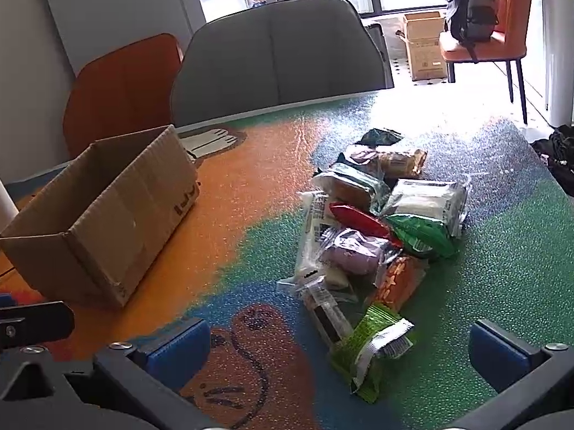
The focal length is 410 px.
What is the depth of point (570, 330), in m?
0.25
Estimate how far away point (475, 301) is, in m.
0.29
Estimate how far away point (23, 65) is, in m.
0.89
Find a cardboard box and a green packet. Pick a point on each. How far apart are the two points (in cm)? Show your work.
Cardboard box: at (89, 236), depth ≈ 31.0 cm
Green packet: at (380, 335), depth ≈ 25.7 cm
Difference across the image ≈ 25.0 cm
Depth difference = 31.0 − 25.7 = 5.3 cm
Distance = √(difference across the image² + depth difference²) = √(25.0² + 5.3²) = 25.6 cm
